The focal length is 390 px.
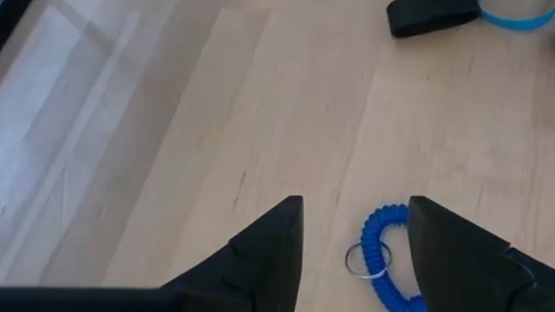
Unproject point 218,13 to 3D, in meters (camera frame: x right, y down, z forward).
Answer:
(-0.047, -0.117, 0.319)

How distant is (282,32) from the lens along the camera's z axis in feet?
0.942

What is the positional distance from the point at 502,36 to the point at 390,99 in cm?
7.9

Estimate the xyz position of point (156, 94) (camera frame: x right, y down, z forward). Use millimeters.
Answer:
(-93, -48, 310)

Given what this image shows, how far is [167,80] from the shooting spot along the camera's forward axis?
0.312 metres

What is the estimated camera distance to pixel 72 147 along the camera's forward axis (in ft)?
1.056

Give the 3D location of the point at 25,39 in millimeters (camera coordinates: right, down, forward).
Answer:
(-248, -116, 405)

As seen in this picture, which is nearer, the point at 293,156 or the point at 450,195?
the point at 450,195

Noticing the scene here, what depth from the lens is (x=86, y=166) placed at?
1.011 feet

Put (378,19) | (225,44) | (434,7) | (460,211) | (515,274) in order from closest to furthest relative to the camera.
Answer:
(515,274) → (460,211) → (434,7) → (378,19) → (225,44)

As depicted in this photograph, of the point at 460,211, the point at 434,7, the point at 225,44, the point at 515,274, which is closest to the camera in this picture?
the point at 515,274

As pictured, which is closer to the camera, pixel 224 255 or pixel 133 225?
pixel 224 255

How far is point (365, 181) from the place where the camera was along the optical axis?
0.221m

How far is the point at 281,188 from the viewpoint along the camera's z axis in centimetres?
24.0

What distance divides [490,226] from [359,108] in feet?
0.335

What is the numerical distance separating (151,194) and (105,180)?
4.5cm

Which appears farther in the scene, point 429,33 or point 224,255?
point 429,33

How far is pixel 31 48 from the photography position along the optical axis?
1.295ft

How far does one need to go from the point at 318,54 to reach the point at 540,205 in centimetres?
16.6

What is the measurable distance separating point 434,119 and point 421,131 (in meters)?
0.011

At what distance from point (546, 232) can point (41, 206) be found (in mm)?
336

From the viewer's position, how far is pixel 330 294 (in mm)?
206

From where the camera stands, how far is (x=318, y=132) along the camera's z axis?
245 millimetres
